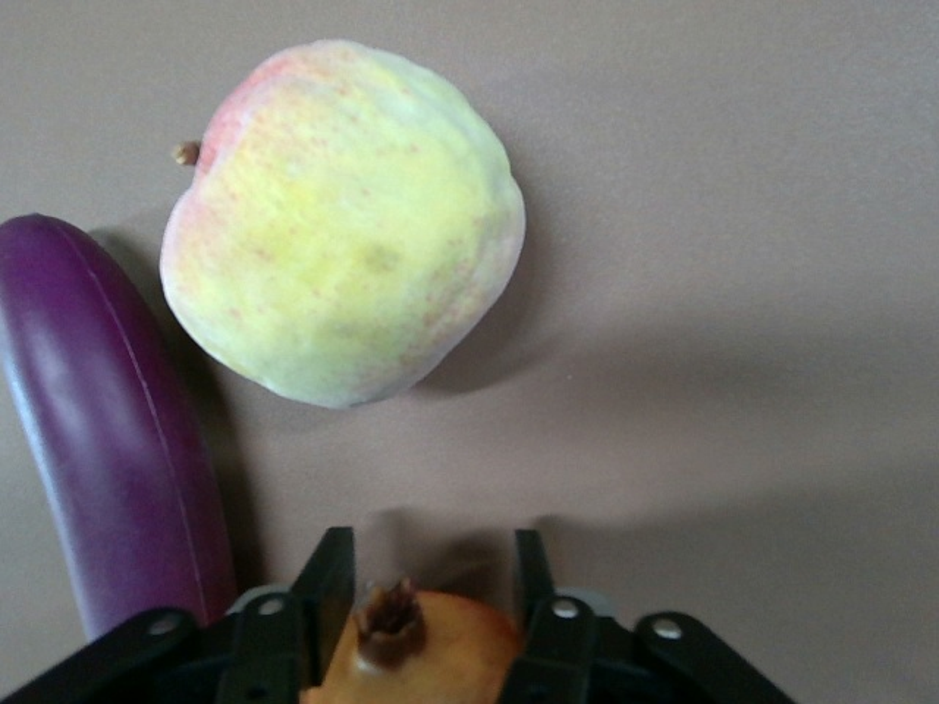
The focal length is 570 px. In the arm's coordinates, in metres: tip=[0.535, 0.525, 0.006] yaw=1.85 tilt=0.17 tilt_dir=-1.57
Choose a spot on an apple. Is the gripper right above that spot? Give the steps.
Apple: at (344, 228)
Where the gripper would land: (435, 560)
Offset right in the picture ~ 0.000 m
Offset up in the picture ~ 0.086 m
Picture right, in the arm's axes = (cos(yaw), sin(yaw)) = (cos(1.85), sin(1.85)) = (-0.276, 0.961)
Picture up, in the arm's axes = (-sin(yaw), cos(yaw)) = (-0.961, -0.276)
Move = offset right * picture right + offset up * picture up = 0.000 * (-0.276, 0.961) + 0.086 * (-0.961, -0.276) = (-0.083, -0.024) m
Goal = tip + move = (0.535, 0.525) + (-0.083, -0.024) = (0.452, 0.501) m
Distance to move = sqrt((-0.083)**2 + (-0.024)**2) = 0.086 m
Lined up (within 0.02 m)? 0.086 >= 0.02, so no
